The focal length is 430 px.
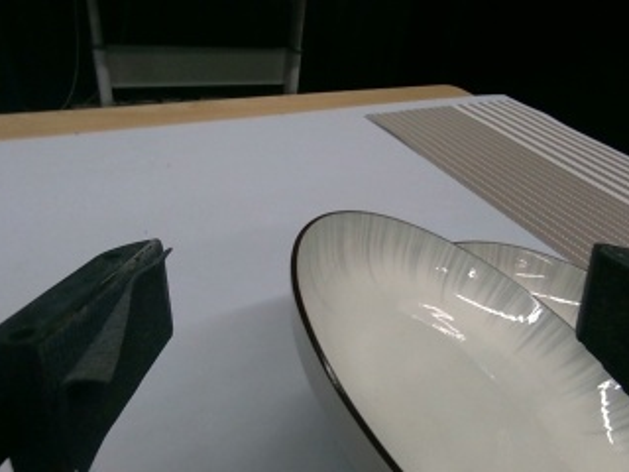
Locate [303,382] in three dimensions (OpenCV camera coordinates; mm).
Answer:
(-5, 74, 214)

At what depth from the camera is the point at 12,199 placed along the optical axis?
29.4cm

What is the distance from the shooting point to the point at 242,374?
0.701ft

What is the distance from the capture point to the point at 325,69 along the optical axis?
1.77 m

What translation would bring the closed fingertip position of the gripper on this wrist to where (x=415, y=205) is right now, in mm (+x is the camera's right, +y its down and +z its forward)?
(72, -34, 250)

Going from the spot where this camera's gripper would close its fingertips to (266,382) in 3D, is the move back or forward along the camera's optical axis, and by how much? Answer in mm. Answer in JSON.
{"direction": "forward", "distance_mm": 99}

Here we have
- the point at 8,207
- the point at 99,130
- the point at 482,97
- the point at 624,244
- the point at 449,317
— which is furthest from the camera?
the point at 482,97

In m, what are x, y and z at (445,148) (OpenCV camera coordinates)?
(0.143, -0.096, 0.460)

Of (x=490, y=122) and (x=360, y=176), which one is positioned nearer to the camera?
(x=360, y=176)

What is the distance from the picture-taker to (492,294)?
23.3 cm

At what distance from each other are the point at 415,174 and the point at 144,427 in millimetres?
313

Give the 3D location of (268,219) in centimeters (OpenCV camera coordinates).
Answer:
(-3.4, -1.2, 31.9)

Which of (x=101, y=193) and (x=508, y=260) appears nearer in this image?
(x=508, y=260)

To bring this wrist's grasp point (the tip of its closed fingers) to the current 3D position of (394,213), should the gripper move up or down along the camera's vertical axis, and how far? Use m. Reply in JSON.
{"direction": "up", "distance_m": 0.026}

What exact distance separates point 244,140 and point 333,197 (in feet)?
0.39

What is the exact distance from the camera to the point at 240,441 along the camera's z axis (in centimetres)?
18.7

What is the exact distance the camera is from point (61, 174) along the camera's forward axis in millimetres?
328

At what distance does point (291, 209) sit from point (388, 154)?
0.15 m

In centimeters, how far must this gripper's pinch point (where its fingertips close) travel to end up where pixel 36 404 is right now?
7.7

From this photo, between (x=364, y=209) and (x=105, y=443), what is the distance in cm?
23.8

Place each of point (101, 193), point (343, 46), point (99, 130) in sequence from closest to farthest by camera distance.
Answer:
point (101, 193)
point (99, 130)
point (343, 46)

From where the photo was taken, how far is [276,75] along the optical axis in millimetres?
1812

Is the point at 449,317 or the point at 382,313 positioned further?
the point at 449,317

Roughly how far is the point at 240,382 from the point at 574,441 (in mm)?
161

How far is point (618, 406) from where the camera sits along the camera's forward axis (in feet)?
0.68

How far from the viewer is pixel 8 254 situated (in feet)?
0.83

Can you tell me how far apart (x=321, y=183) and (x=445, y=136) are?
198 mm
